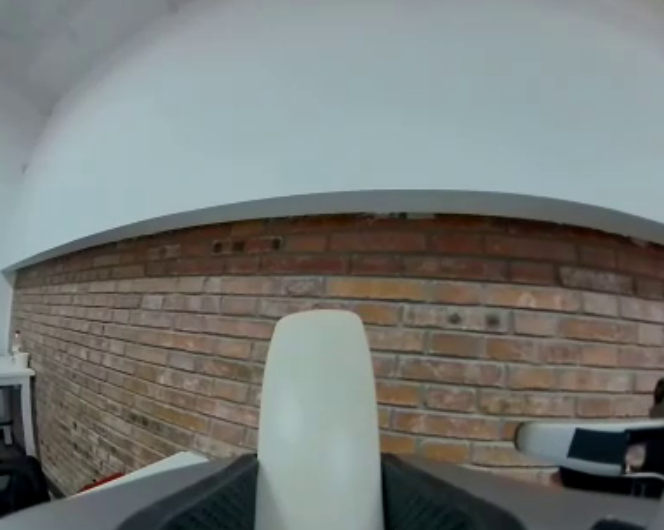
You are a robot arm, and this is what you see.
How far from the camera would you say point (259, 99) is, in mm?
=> Roughly 705 mm
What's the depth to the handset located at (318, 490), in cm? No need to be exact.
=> Roughly 7 cm
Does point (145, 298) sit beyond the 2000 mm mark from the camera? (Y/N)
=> N
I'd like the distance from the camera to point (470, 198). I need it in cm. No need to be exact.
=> Roughly 51 cm
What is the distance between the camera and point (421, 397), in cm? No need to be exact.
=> Roughly 51 cm
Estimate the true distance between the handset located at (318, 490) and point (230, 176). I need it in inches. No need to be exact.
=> Roughly 27 in
